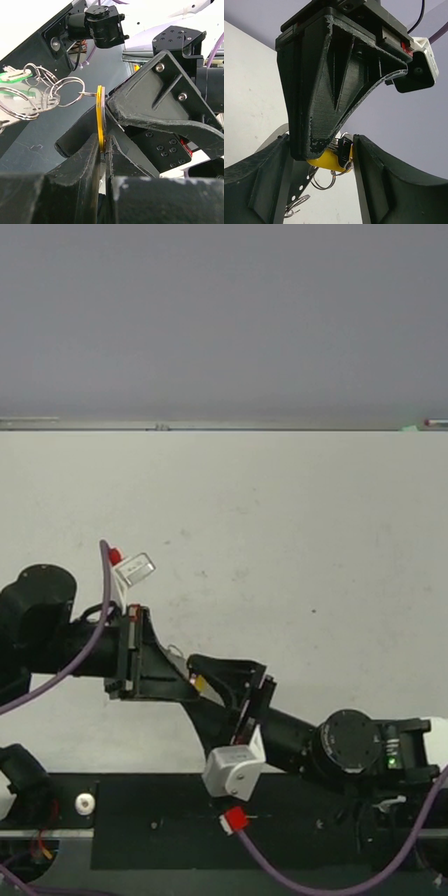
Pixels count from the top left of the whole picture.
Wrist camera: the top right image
distance from fingertips to the yellow-orange tag @ <324, 159> (inches)? Answer in JSON.
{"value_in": 1.0}
